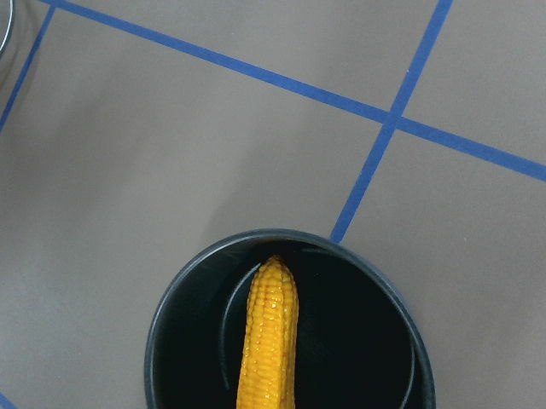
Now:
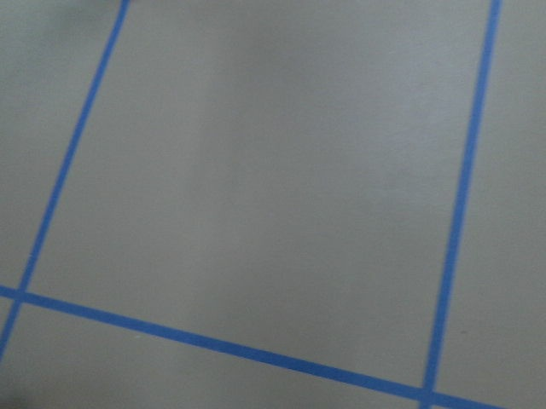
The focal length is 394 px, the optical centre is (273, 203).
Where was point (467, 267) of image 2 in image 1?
out of view
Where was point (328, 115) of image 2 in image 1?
out of view
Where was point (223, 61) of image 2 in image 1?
out of view
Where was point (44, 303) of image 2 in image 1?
[434, 138]
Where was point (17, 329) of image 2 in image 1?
[392, 164]
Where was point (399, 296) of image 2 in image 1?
out of view
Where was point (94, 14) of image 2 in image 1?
out of view
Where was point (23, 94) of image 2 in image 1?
out of view
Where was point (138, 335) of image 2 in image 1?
out of view
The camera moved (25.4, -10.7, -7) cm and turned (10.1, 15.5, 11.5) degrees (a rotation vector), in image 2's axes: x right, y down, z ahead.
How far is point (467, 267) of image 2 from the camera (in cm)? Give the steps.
Same point in image 1: out of view, so can't triangulate
Depth ≈ 34.6 cm
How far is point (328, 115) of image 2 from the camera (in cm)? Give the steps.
Same point in image 1: out of view, so can't triangulate
Depth ≈ 39.4 cm
